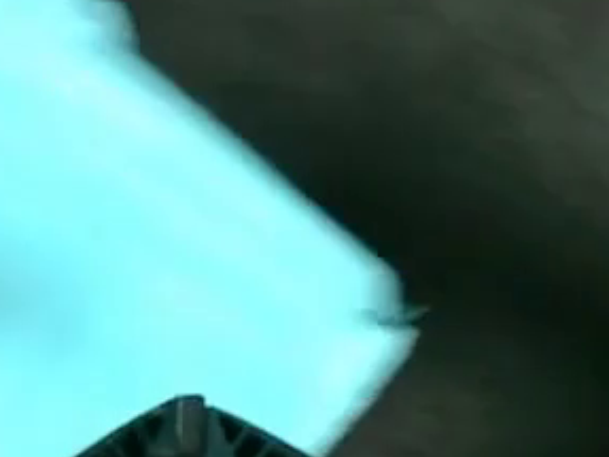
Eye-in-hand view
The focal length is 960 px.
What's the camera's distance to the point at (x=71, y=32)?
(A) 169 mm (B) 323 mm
A
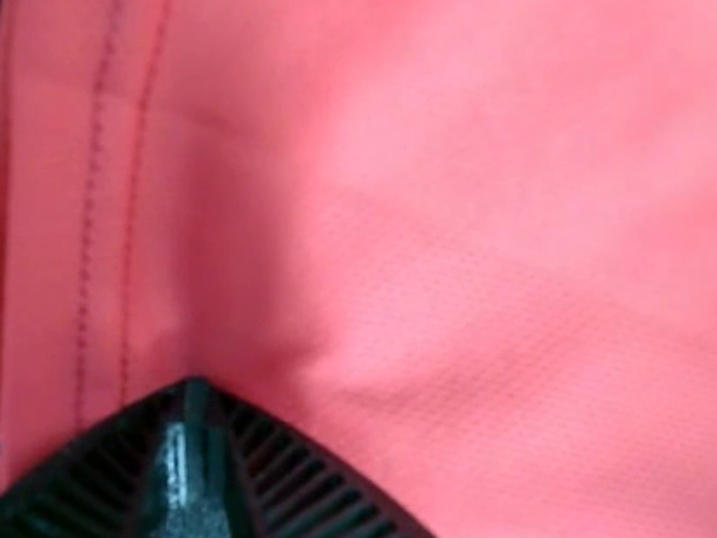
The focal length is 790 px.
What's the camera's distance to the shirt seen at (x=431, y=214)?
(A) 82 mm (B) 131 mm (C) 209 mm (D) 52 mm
B
